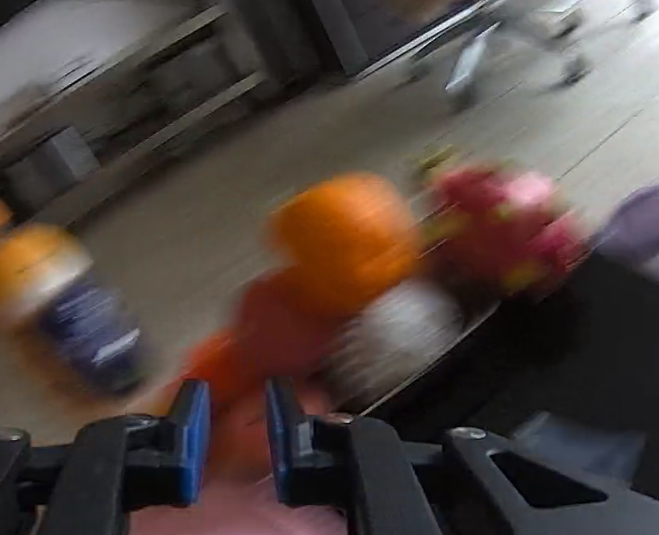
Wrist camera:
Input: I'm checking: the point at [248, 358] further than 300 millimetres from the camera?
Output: Yes
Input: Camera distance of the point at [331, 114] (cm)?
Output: Around 206.1 centimetres
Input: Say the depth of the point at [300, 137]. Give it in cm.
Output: Around 202.4 centimetres
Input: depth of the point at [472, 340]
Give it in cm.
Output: Around 45.8 centimetres
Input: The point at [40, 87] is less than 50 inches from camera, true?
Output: No
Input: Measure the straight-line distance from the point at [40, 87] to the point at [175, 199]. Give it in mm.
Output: Around 692 millimetres
